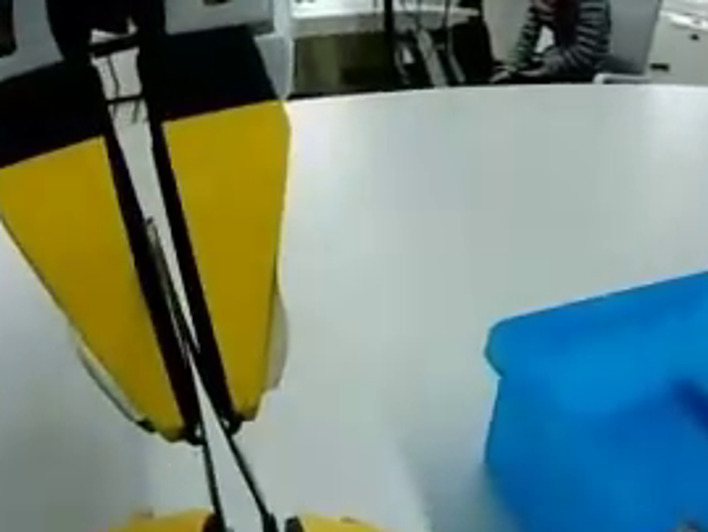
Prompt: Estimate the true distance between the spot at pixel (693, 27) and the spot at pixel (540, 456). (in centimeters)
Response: Close to 324 cm.

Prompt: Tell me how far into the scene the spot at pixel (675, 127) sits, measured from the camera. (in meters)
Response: 0.55 m, roughly.

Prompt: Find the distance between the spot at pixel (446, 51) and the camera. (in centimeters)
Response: Somewhere near 219 cm.

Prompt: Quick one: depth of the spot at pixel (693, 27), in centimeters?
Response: It's 244 cm away.

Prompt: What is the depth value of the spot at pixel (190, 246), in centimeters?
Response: I'd estimate 8 cm.

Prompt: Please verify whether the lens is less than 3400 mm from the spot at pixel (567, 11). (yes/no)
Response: Yes.

